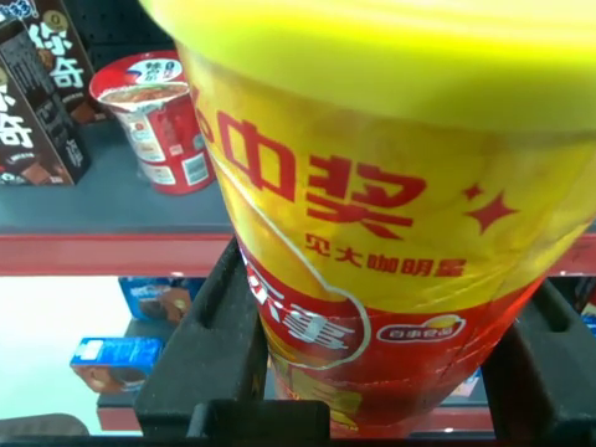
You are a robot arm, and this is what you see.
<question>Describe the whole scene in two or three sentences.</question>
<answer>A large yellow and red cup with Chinese writing fills the foreground, with dark gripper fingers on either side of it. Behind it are grey shelves with red edges holding brown boxes, a red cup and blue packages.</answer>
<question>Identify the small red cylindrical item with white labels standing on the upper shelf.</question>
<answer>It is a small packaged food cup.</answer>
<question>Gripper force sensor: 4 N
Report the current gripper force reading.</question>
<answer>The gripper force sensor reads 4 N.</answer>
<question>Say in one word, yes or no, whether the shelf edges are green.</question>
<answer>No</answer>
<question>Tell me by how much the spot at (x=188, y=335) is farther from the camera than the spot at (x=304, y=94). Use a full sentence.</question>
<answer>Relative to the spot at (x=304, y=94), the spot at (x=188, y=335) is further back by 0.04 m.</answer>
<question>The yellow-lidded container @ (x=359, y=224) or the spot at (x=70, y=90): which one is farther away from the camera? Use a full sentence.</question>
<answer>Of the two, the yellow-lidded container @ (x=359, y=224) and the spot at (x=70, y=90), the farther is the spot at (x=70, y=90).</answer>
